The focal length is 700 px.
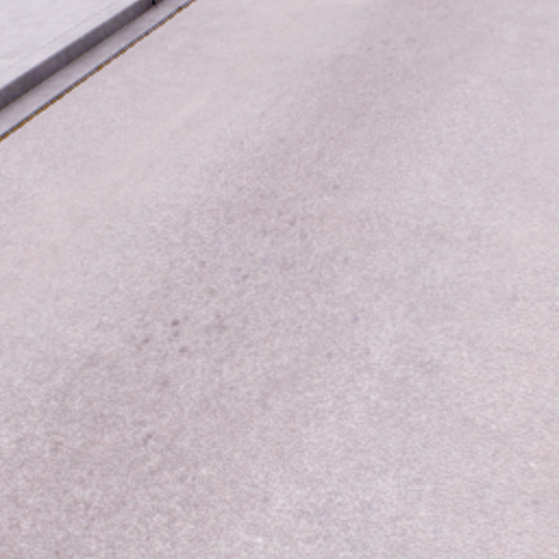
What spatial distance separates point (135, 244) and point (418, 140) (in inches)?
98.1

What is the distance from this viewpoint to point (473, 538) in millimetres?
2829

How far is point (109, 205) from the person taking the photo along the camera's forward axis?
5.78 metres

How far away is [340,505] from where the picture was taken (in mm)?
3041

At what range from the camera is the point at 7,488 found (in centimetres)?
335

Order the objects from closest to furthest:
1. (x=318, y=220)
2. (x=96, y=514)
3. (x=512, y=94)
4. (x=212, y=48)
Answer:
(x=96, y=514) → (x=318, y=220) → (x=512, y=94) → (x=212, y=48)

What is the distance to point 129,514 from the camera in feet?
10.3

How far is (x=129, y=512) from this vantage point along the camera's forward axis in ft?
10.3

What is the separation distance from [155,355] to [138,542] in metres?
1.33

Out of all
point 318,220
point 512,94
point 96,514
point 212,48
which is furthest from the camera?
point 212,48

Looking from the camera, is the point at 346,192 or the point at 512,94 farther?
the point at 512,94

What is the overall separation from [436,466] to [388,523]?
1.29 feet

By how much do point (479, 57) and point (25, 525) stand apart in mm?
6185

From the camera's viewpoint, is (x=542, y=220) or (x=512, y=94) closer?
(x=542, y=220)

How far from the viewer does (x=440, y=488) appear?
3.06 m

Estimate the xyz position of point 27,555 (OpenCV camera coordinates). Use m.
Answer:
(-1.16, 1.27, 3.00)

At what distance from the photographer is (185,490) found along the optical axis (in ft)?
10.5

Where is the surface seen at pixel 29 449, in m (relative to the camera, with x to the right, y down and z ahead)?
(-1.34, 0.92, 3.57)

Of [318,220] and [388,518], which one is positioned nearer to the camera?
[388,518]

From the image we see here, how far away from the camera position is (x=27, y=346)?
4.32 meters

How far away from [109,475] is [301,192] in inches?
114

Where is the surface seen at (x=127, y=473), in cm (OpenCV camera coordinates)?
(-77, 98, 335)

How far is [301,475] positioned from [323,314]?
4.09 ft
